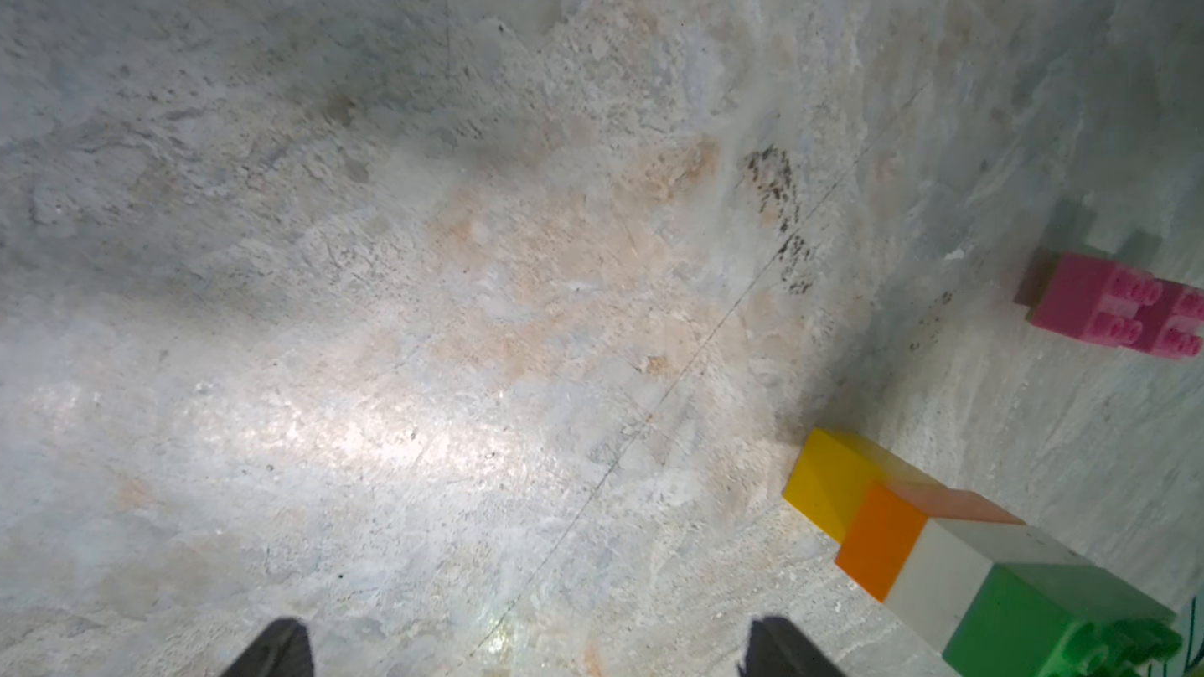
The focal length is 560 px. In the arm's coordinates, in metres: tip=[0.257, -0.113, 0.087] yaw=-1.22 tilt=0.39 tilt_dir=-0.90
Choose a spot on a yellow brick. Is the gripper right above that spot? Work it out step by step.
Yellow brick: at (842, 463)
Where the gripper would land: (427, 411)
Error right in the image: about 0.153 m
Error up in the image: about -0.042 m
Image right, in the arm's axes = (cos(yaw), sin(yaw)) = (cos(-1.22), sin(-1.22)) = (0.344, -0.939)
Image up, in the arm's axes = (-sin(yaw), cos(yaw)) = (0.939, 0.344)
Move = error right * image right + error up * image up = 0.153 * (0.344, -0.939) + (-0.042) * (0.939, 0.344) = (0.013, -0.158) m
New position = tip + move = (0.257, -0.113) + (0.013, -0.158) = (0.270, -0.271) m
Distance to move = sqrt(0.013^2 + (-0.158)^2) = 0.159 m
Lined up (within 0.02 m)? 0.159 >= 0.02, so no
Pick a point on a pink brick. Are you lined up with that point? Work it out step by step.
Pink brick: at (1099, 292)
Where the gripper would land: (427, 411)
Error right in the image: about 0.269 m
Error up in the image: about 0.012 m
Image right, in the arm's axes = (cos(yaw), sin(yaw)) = (cos(-1.22), sin(-1.22)) = (0.344, -0.939)
Image up, in the arm's axes = (-sin(yaw), cos(yaw)) = (0.939, 0.344)
Move = error right * image right + error up * image up = 0.269 * (0.344, -0.939) + 0.012 * (0.939, 0.344) = (0.104, -0.248) m
New position = tip + move = (0.257, -0.113) + (0.104, -0.248) = (0.361, -0.361) m
Distance to move = sqrt(0.104^2 + (-0.248)^2) = 0.269 m
Lined up (within 0.02 m)? 0.269 >= 0.02, so no
